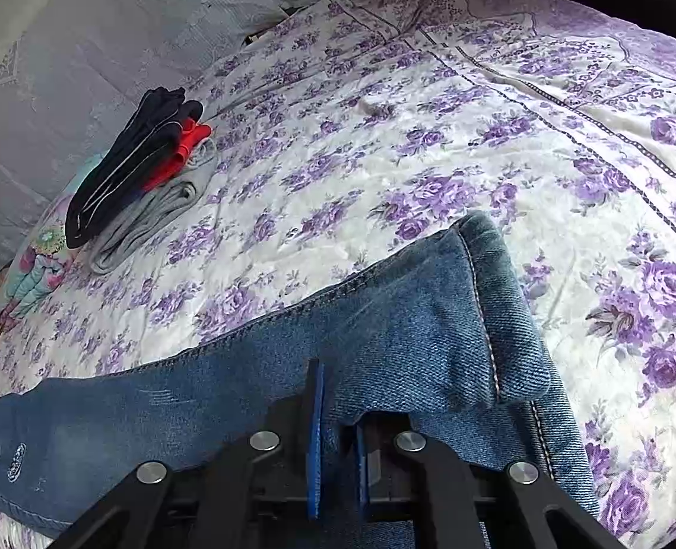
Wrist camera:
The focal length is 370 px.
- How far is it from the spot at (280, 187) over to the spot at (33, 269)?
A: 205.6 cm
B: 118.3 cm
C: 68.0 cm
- C
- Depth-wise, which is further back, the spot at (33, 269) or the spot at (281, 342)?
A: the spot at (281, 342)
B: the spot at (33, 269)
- B
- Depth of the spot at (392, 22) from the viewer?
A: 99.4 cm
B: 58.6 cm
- B
